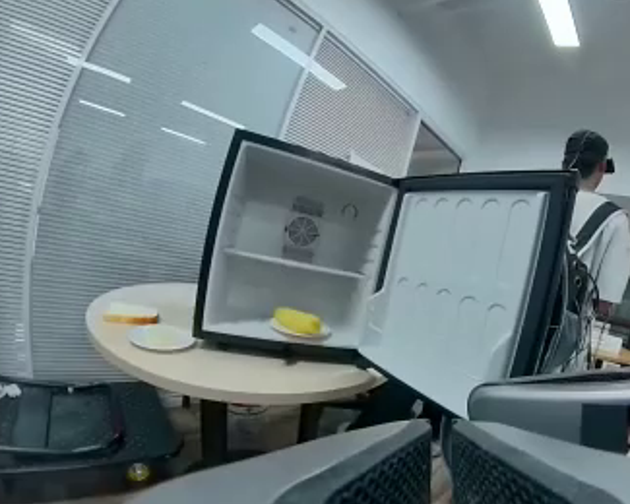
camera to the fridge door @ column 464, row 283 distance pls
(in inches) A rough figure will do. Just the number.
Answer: 18
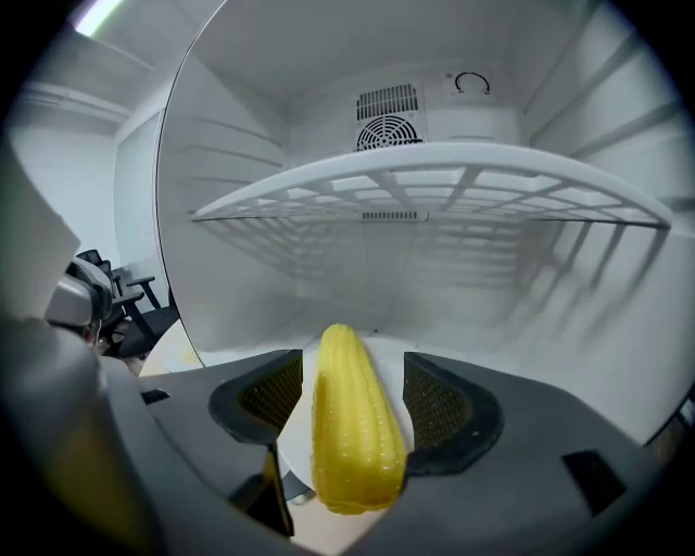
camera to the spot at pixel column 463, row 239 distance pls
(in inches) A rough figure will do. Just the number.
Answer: 7
